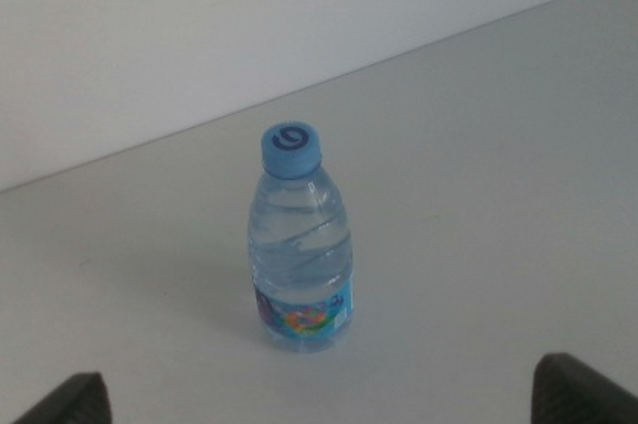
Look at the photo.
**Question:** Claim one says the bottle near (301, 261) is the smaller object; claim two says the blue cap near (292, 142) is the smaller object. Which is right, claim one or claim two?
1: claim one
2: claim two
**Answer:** 2

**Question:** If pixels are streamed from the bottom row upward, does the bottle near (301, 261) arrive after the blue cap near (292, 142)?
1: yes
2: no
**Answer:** 2

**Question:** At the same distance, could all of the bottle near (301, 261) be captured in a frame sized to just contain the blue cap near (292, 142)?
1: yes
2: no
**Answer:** 2

